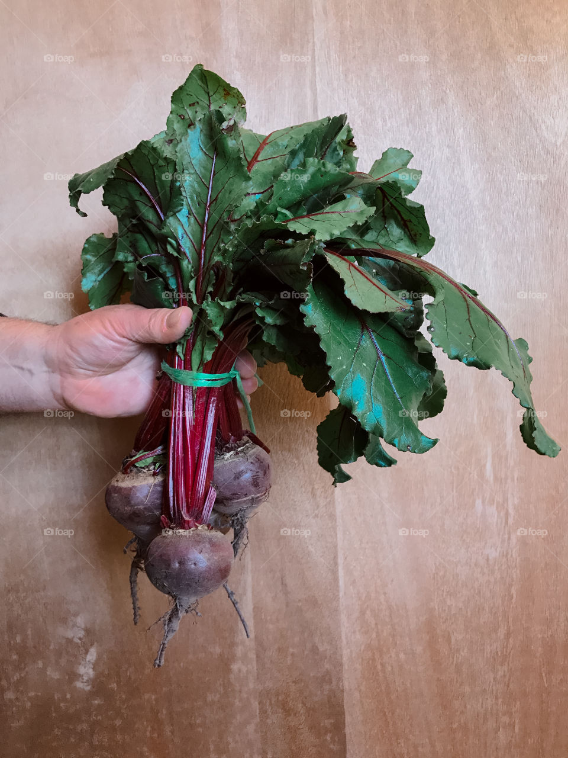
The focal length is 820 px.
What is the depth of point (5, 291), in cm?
82.6
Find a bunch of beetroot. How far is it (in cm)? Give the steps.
Location: (278, 302)
Edges: (161, 661), (302, 124)
Apparent size = √((302 − 161)² + (661 − 124)²) = 555 px
True size ≈ 43.0 cm
Depth = focal length × true size ÷ apparent size = 820 × 43.0 ÷ 555 = 63.5 cm
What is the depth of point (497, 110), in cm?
82.7
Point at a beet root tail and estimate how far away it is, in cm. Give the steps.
Location: (169, 630)
Edges: (155, 668), (178, 603)
Apparent size = √((178 − 155)² + (668 − 603)²) = 69 px
True size ≈ 5.5 cm
Depth = focal length × true size ÷ apparent size = 820 × 5.5 ÷ 69 = 65.4 cm
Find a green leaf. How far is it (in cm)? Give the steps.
Location: (478, 340)
Edges: (360, 241), (558, 451)
Apparent size = √((558 − 360)² + (451 − 241)²) = 289 px
True size ≈ 20.4 cm
Depth = focal length × true size ÷ apparent size = 820 × 20.4 ÷ 289 = 57.9 cm
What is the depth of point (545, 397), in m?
0.842
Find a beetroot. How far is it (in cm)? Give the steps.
Location: (186, 571)
Edges: (154, 665), (205, 527)
Apparent size = √((205 − 154)² + (665 − 527)²) = 147 px
True size ≈ 11.3 cm
Depth = focal length × true size ÷ apparent size = 820 × 11.3 ÷ 147 = 63.0 cm
